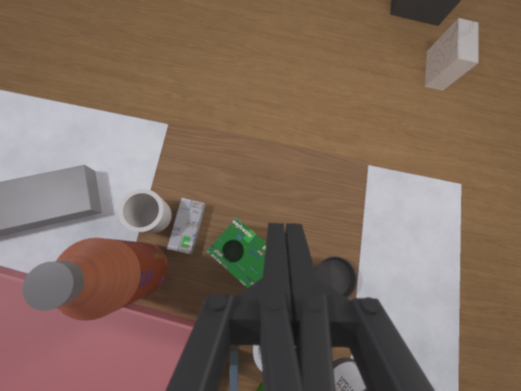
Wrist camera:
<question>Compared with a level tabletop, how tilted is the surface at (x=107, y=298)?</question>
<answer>60°</answer>
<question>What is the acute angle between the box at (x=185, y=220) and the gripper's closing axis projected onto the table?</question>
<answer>79°</answer>
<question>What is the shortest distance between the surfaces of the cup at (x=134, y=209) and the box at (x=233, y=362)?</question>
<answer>16.9cm</answer>
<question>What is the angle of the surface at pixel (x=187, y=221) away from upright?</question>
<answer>90°</answer>
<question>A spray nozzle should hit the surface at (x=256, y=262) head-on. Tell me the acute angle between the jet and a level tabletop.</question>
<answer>90°</answer>
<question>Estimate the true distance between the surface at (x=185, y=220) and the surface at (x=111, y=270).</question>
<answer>13.7cm</answer>
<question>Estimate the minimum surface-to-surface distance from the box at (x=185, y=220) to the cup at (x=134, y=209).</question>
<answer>0.8cm</answer>
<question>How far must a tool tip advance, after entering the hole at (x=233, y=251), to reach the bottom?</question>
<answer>3.9cm</answer>
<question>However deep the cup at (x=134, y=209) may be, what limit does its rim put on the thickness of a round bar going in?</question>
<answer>4.0cm</answer>
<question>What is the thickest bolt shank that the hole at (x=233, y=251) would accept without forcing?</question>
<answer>2.5cm</answer>
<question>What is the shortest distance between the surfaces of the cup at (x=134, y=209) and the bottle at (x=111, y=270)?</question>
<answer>1.1cm</answer>
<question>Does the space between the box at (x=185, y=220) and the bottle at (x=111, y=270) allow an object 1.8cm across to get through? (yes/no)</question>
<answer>no</answer>
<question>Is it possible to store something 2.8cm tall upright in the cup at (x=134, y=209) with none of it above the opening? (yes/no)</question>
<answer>yes</answer>
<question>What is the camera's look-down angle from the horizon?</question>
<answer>77°</answer>
